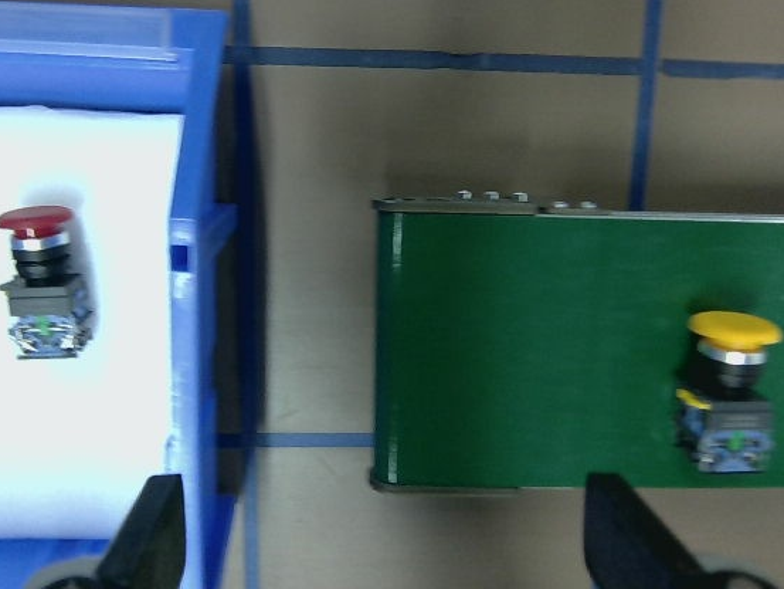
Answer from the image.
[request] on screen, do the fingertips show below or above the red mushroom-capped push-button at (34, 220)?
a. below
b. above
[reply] a
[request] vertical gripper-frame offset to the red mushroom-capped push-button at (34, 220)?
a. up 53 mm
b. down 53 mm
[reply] a
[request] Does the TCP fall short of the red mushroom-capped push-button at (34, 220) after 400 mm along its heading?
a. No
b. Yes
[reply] a
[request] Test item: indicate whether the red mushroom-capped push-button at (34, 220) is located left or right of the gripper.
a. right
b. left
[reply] b
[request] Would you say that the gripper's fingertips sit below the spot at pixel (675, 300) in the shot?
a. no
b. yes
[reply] b
